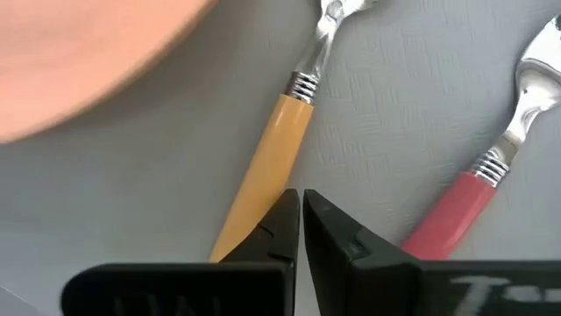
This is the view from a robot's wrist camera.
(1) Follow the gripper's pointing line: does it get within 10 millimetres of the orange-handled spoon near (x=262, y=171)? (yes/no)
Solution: No.
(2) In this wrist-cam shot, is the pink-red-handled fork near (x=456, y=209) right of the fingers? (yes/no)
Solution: Yes.
